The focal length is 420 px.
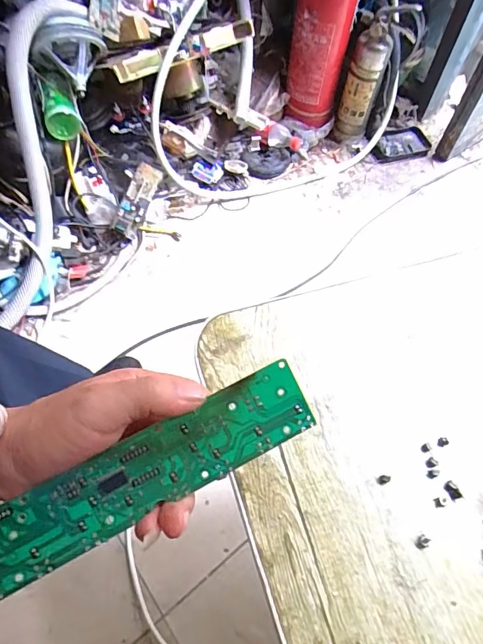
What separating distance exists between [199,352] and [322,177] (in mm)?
933

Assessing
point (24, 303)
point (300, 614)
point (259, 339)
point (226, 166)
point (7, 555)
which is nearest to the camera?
point (7, 555)

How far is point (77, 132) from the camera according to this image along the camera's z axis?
2.958 ft

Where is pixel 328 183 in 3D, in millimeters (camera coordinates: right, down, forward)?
(241, -384, 1141)

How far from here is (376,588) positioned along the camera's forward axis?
28.5 cm

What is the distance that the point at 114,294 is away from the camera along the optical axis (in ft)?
3.16

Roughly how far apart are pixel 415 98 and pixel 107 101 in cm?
90.7

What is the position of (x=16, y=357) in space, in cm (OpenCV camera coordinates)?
(-25.8, 3.9, 50.1)

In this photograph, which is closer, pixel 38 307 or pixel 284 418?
pixel 284 418

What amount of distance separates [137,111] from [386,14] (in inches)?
24.97

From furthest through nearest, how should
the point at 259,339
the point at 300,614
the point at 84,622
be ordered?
the point at 84,622 > the point at 259,339 > the point at 300,614

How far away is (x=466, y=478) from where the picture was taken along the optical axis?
0.32m

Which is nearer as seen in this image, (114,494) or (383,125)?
(114,494)

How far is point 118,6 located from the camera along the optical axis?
90.0 centimetres

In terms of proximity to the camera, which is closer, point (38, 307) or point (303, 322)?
point (303, 322)

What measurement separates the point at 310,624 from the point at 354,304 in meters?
0.24

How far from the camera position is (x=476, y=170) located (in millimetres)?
1201

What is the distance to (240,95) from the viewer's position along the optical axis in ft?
3.32

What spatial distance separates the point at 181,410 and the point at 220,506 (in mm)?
556

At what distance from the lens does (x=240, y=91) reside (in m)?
1.00

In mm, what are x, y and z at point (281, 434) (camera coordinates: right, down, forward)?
(25, 69, 264)

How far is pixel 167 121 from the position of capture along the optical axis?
1.00 m

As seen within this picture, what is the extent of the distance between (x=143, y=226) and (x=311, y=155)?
544mm
